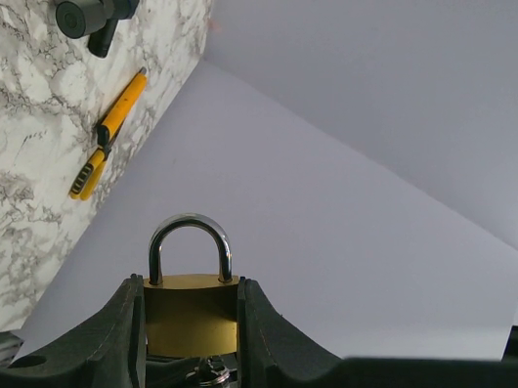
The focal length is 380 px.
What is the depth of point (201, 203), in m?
0.847
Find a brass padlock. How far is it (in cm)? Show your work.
Pixel: (191, 308)
Endpoints: (191, 213), (191, 356)
Size in the image = 356 - 213 = 143 px
True size ≈ 5.3 cm
Depth = focal length × true size / size in the image = 380 × 5.3 / 143 = 14.1 cm
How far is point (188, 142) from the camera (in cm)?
86.7
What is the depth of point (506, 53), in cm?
53.8
